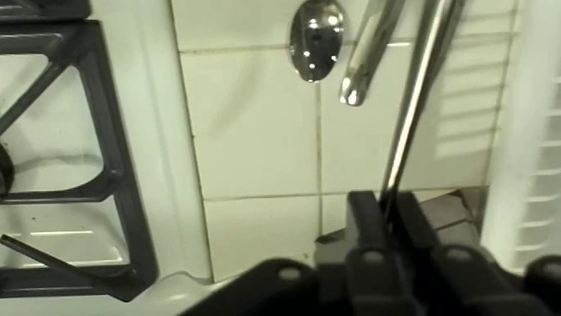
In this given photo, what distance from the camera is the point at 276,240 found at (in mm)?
446

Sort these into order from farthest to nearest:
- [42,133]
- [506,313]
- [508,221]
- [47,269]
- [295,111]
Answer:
[47,269] → [42,133] → [295,111] → [508,221] → [506,313]

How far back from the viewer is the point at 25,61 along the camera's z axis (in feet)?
1.270

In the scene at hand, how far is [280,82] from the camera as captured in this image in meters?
0.364

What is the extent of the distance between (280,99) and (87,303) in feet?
0.840

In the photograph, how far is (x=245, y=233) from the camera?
442 millimetres

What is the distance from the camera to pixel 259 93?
37.0 cm

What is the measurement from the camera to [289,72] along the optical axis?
0.360m

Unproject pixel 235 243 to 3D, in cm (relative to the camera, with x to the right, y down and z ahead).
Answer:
(-3.4, 6.5, 44.9)

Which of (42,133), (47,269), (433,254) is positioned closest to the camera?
(433,254)

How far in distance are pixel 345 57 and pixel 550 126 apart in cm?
13.7

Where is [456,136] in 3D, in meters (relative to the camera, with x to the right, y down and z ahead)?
(0.114, -0.014, 0.388)

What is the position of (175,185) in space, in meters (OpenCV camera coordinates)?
(-0.074, 0.019, 0.421)

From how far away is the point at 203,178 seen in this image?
1.351ft

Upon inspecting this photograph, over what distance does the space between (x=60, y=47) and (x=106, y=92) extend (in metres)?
0.039

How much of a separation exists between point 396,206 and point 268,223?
28.4 cm

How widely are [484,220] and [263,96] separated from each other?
15.2 cm

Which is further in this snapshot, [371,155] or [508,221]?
[371,155]

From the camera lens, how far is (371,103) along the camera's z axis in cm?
37.3

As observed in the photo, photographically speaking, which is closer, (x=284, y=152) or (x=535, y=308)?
(x=535, y=308)

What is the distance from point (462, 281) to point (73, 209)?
0.382 metres

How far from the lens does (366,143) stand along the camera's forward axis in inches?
15.44

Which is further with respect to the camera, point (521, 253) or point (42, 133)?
point (42, 133)
